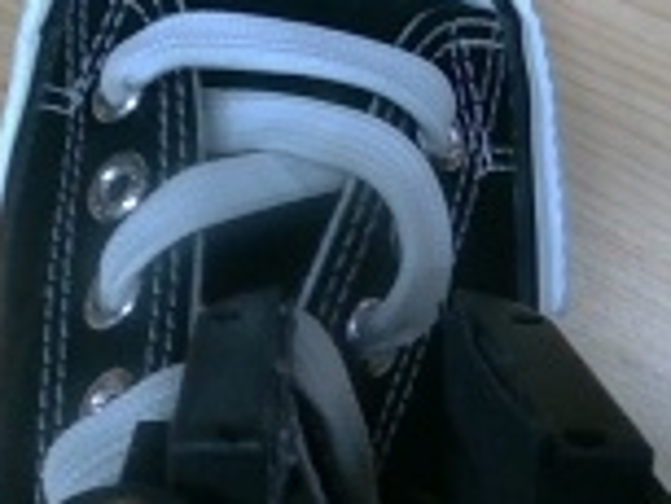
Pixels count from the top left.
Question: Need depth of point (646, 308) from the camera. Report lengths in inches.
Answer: roughly 7.1 in

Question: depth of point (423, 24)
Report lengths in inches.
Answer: roughly 5.3 in

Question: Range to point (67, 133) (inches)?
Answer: roughly 4.7 in

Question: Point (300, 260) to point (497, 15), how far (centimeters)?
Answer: roughly 5.4 cm

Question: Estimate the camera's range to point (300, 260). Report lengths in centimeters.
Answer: roughly 11.2 cm

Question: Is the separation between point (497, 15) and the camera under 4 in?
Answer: no

